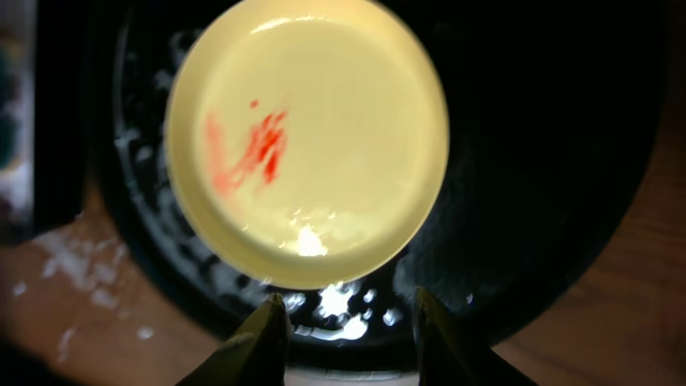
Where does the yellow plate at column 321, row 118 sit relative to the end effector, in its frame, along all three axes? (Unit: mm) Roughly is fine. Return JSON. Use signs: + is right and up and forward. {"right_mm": -13, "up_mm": 21, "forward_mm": 153}
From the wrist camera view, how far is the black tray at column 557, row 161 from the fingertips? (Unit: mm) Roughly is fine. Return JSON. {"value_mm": 168}
